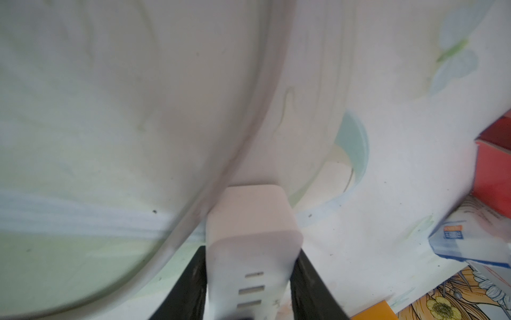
Relative to where the gripper currently aims, the white power strip @ (x=249, y=219) lies 0.0 cm to the left and 3.3 cm up.
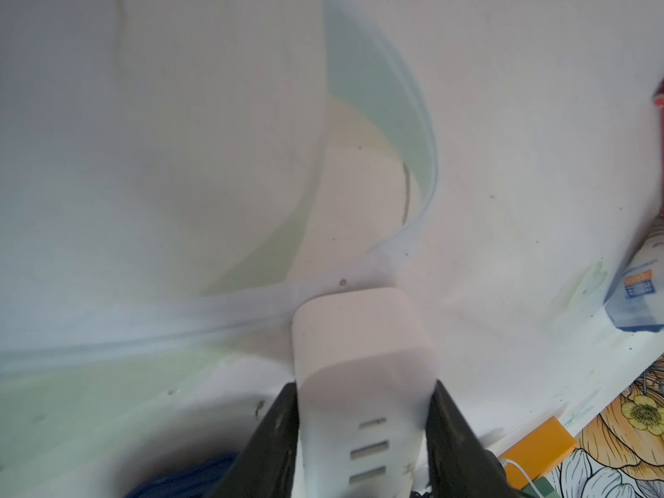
Relative to where the gripper currently aims, the white power strip @ (x=362, y=336) lies 0.0 cm to the left and 3.3 cm up.
